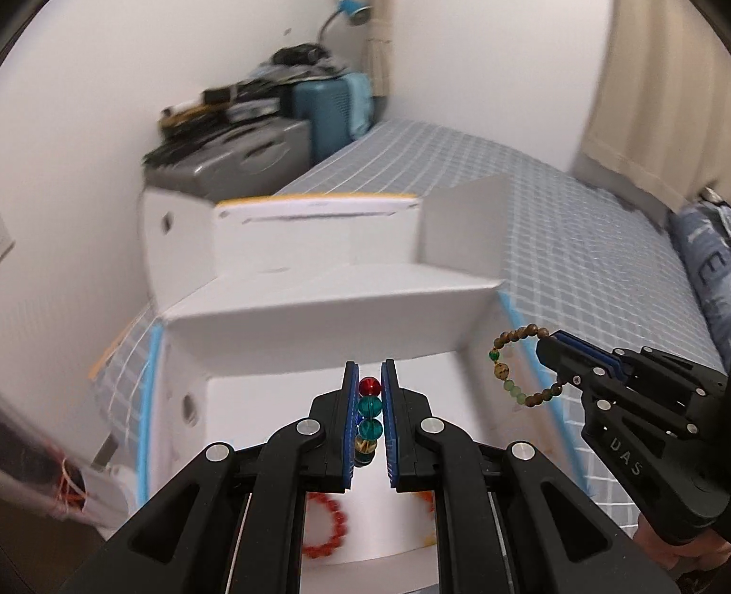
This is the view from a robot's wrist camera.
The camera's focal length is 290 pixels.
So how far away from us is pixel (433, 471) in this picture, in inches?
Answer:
2.5 in
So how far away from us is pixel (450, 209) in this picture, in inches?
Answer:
15.0 in
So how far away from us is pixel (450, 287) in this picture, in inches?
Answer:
10.5 in
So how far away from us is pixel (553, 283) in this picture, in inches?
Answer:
20.0 in
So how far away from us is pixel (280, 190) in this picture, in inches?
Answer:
26.7 in
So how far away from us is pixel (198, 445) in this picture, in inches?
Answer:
9.3 in
